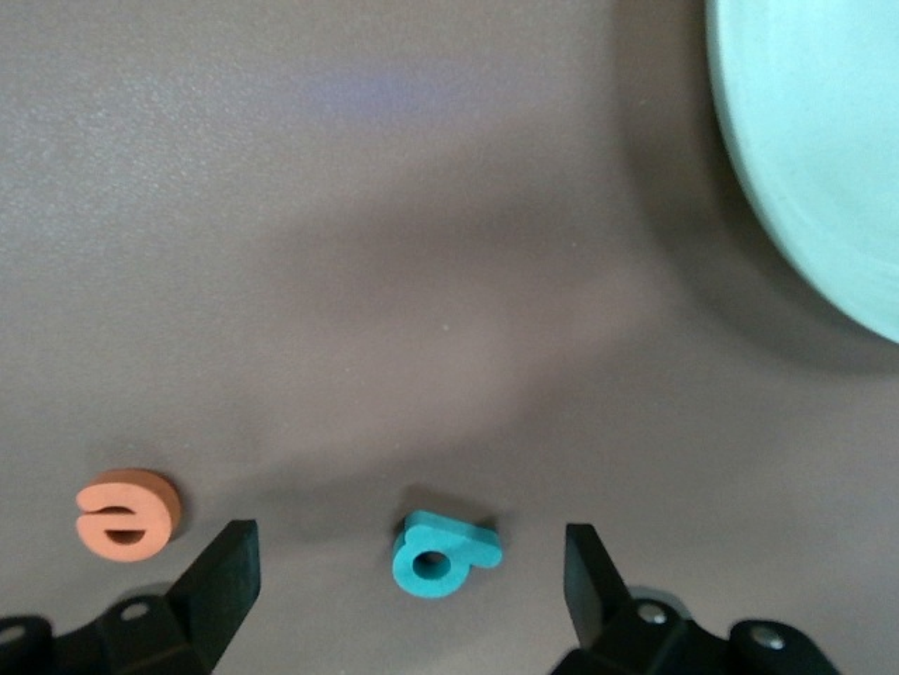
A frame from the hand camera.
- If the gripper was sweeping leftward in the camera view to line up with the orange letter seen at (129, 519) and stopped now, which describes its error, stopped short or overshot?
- Stopped short
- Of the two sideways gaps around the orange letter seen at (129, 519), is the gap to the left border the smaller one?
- Yes
